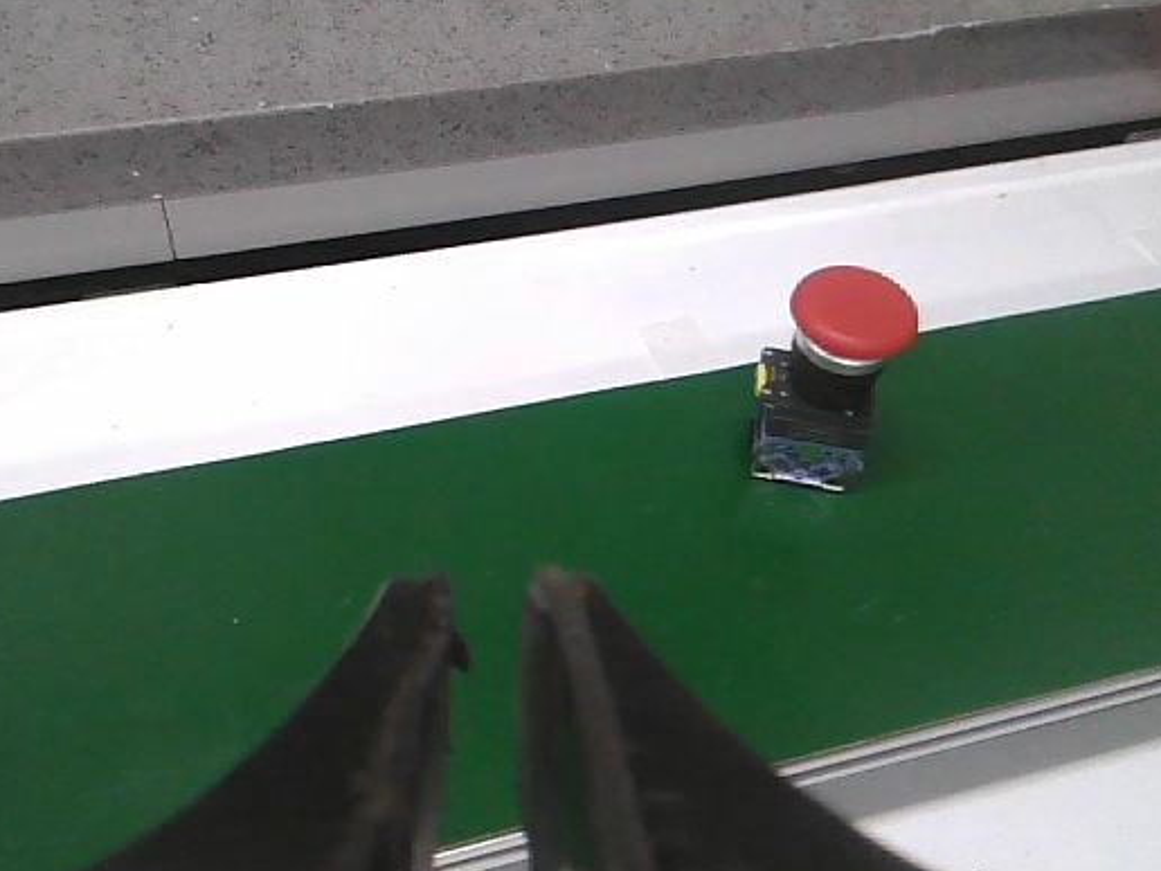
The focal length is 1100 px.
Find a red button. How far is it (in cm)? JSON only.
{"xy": [858, 316], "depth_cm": 33.7}
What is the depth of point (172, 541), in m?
0.360
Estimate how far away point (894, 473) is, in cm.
38.4
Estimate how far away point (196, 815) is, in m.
0.071
